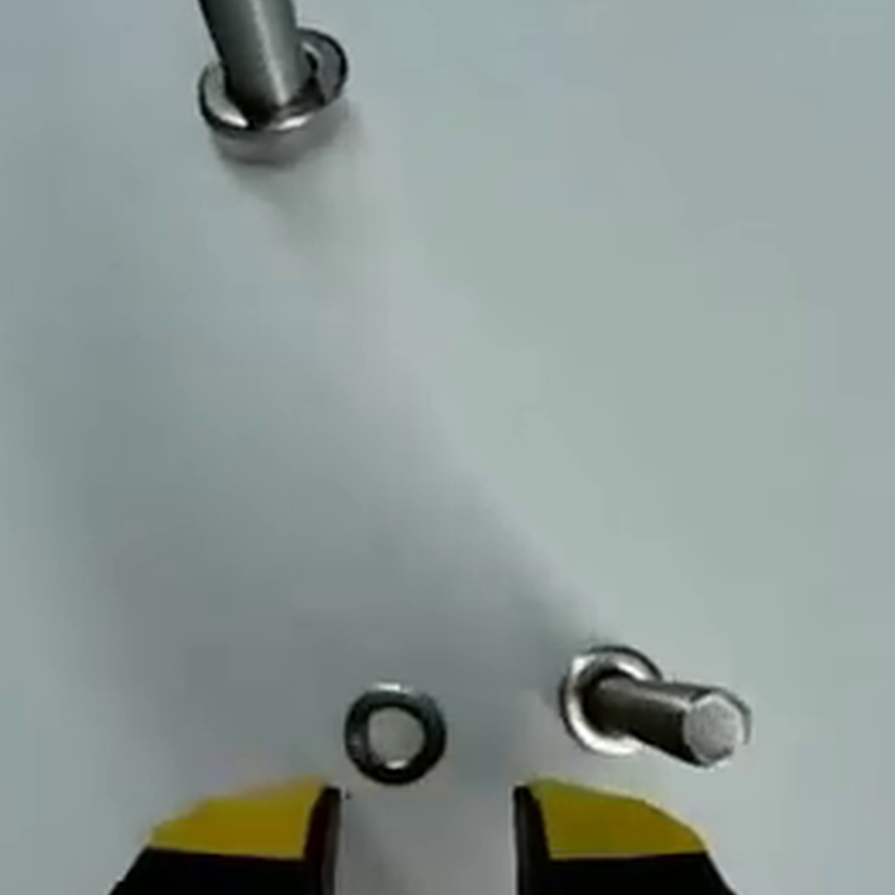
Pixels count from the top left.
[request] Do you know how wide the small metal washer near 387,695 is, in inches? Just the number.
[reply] 0.7
